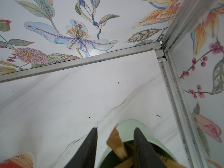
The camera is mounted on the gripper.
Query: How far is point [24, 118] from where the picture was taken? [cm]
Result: It's 31.2 centimetres away.
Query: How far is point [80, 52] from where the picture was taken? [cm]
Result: It's 33.2 centimetres away.
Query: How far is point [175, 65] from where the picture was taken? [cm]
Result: It's 31.0 centimetres away.
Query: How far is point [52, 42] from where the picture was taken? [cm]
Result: It's 28.3 centimetres away.
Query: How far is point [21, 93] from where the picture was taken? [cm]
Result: It's 33.5 centimetres away.
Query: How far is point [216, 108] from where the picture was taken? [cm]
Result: It's 20.3 centimetres away.
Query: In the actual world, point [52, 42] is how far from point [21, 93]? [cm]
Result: approx 20.3 centimetres
